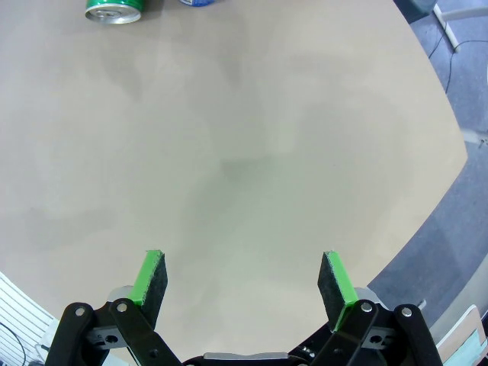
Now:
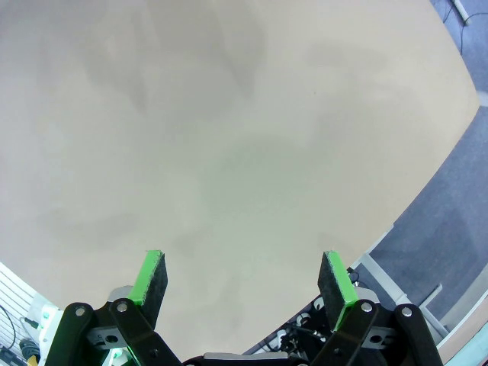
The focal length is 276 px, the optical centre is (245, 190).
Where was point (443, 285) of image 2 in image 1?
[427, 301]
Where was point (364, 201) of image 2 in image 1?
[365, 248]
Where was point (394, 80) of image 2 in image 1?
[397, 148]
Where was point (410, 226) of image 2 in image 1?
hidden
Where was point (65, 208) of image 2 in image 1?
[109, 259]
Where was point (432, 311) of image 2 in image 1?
hidden
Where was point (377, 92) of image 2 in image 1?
[383, 160]
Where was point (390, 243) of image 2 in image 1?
hidden
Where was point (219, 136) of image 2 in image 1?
[254, 202]
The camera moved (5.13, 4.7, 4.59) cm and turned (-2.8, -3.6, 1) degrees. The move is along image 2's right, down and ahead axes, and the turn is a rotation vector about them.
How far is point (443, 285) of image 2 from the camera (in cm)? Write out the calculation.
In image 1: (427, 301)
Lens distortion: too large to triangulate
Depth by eye: about 172.4 cm
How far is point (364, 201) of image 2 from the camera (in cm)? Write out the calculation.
In image 1: (365, 248)
Lens distortion: too large to triangulate
Depth by eye: about 29.4 cm
